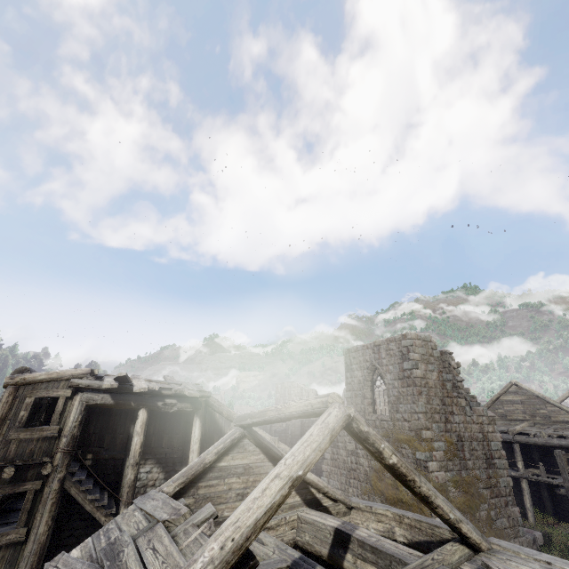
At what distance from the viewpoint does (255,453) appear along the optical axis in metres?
9.11

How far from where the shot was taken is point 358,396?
18266mm

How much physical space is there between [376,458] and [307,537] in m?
4.63

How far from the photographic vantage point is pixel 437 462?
13.4 metres

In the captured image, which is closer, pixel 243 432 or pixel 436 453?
pixel 243 432

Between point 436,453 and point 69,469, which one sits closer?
point 69,469

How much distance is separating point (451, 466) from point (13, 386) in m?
18.6

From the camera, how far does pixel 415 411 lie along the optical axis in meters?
14.4

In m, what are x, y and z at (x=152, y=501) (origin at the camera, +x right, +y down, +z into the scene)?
(-2.91, 4.80, 6.28)

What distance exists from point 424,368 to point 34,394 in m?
17.2

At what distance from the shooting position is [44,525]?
8.94 meters

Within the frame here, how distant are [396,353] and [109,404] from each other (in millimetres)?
14130

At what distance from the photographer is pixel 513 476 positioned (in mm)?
19750

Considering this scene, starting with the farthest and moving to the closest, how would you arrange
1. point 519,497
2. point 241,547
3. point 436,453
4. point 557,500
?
1. point 519,497
2. point 557,500
3. point 436,453
4. point 241,547

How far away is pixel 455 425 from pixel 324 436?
1352 cm

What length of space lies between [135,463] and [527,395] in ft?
89.7

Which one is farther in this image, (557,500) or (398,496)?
(557,500)

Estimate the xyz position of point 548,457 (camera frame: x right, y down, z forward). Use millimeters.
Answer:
(18763, 12308, 20250)

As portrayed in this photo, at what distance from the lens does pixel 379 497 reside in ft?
50.0

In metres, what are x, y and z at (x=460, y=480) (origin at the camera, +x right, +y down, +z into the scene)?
(8.46, 9.40, 13.64)

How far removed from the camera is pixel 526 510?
61.4ft

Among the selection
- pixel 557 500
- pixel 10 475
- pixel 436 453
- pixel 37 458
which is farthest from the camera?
pixel 557 500

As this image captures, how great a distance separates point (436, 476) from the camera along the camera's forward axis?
13078 millimetres
